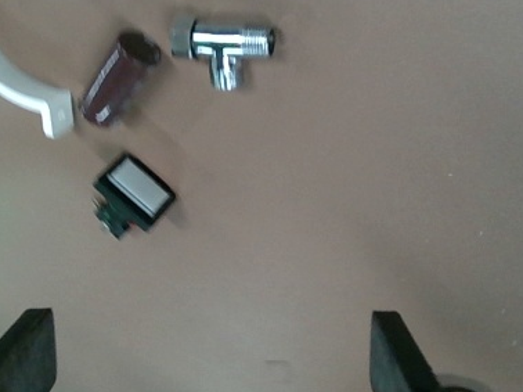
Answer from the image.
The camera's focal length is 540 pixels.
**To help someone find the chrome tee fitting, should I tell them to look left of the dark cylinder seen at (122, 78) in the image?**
No

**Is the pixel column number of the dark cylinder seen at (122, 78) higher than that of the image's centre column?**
No

